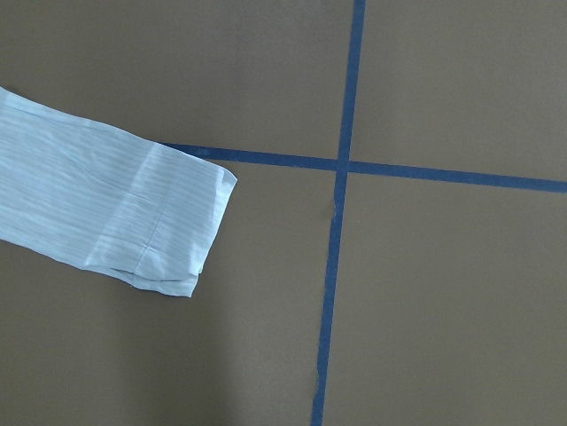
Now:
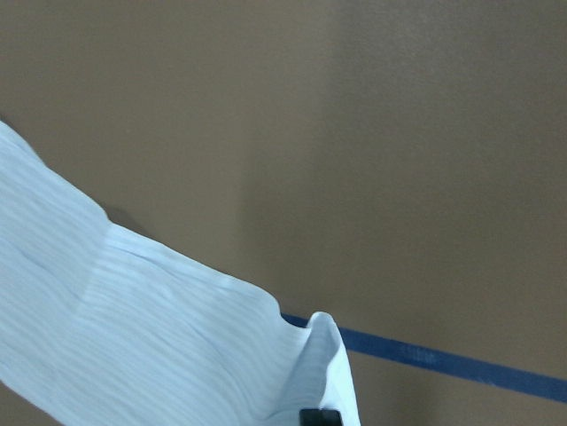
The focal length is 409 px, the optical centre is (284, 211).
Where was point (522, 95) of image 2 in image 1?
[239, 8]
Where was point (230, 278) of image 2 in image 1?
[90, 120]
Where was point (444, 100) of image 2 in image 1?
[202, 11]
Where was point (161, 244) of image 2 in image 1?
[43, 105]
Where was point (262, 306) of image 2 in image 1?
[114, 135]
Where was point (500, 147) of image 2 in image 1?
[232, 36]
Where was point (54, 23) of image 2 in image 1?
out of view
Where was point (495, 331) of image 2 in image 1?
[240, 132]
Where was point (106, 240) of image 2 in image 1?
[6, 103]
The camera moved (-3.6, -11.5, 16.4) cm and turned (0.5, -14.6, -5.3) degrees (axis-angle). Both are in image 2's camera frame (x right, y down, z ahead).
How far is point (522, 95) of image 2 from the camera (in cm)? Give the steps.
Same point in image 1: (239, 8)
Lens distortion: small
With the camera's turn undone = (239, 8) rotated by (-0.5, 14.6, 5.3) degrees = (363, 12)
Disparity in x = 363 - 522 = -159 px
Pixels from centre = 363 - 284 = 79 px
Depth = (focal length * move right - pixels from centre * move ahead) / disparity = (409 * (-3.6) - 79 * 16.4) / (-159) = (-1472.4 - 1295.6) / (-159) = -2768 / (-159) = 17.4 cm
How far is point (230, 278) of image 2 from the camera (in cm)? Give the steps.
Same point in image 1: (90, 120)
Lens distortion: small
With the camera's turn undone = (90, 120) rotated by (-0.5, 14.6, 5.3) degrees = (214, 119)
Disparity in y = 119 - 278 = -159 px
Pixels from centre = 119 - 211 = -92 px
Depth = (focal length * move down - pixels from centre * move ahead) / disparity = (409 * (-11.5) - (-92) * 16.4) / (-159) = (-4703.5 - (-1508.8)) / (-159) = -3194.7 / (-159) = 20.1 cm
